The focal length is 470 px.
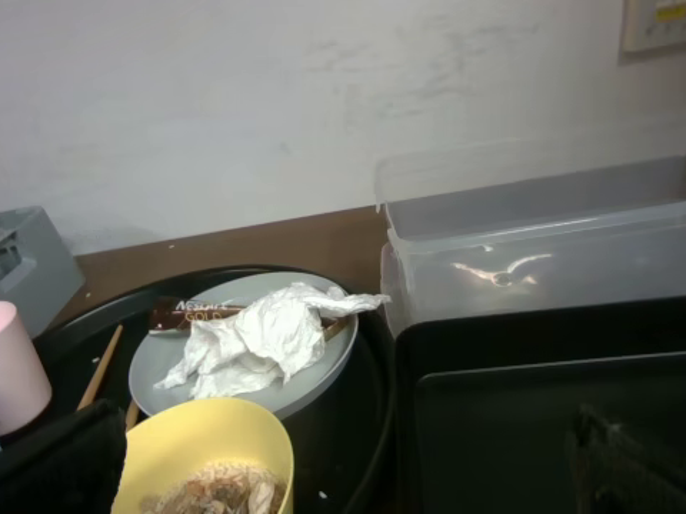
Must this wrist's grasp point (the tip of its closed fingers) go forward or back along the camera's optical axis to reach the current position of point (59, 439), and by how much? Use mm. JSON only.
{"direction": "back", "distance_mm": 20}

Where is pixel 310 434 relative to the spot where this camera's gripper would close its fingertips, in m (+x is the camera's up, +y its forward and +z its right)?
(-0.082, 0.209, -0.021)

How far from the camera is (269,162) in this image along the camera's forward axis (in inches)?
23.48

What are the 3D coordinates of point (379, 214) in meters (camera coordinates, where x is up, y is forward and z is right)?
(0.054, 0.594, 0.047)

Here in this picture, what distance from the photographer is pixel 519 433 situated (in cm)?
28.0

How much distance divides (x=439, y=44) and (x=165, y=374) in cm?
45.7

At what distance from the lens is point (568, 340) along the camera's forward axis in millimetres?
319

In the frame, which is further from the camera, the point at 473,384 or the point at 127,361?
the point at 127,361

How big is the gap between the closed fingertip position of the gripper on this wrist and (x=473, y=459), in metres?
0.209

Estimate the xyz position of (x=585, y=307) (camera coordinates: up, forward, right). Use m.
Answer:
(-0.034, 0.306, 0.161)

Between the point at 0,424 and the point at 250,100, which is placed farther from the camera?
the point at 250,100

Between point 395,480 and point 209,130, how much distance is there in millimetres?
465

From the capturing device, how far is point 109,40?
0.525 m

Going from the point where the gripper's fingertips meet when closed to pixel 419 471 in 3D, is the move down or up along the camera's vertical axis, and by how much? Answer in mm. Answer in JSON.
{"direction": "down", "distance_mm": 90}

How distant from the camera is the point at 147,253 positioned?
61.5 centimetres

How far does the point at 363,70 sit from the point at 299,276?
268 mm

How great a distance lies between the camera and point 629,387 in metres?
0.295

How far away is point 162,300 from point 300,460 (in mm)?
199

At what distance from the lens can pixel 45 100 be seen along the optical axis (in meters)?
0.555

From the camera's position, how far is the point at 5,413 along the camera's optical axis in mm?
339

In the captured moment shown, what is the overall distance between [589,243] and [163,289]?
1.300 ft

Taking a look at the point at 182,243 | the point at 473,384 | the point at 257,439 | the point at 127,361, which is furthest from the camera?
the point at 182,243

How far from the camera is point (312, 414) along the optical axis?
0.319 m

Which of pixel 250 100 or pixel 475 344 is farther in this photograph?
pixel 250 100

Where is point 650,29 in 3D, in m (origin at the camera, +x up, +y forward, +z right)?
(0.262, 0.526, 0.354)

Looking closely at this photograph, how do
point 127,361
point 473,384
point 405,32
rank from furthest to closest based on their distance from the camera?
1. point 405,32
2. point 127,361
3. point 473,384

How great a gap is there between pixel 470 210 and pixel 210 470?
1.138ft
